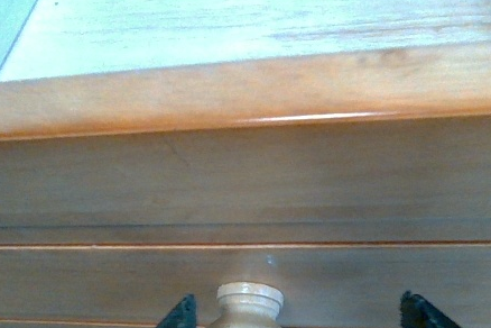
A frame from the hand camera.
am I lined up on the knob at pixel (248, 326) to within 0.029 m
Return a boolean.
true
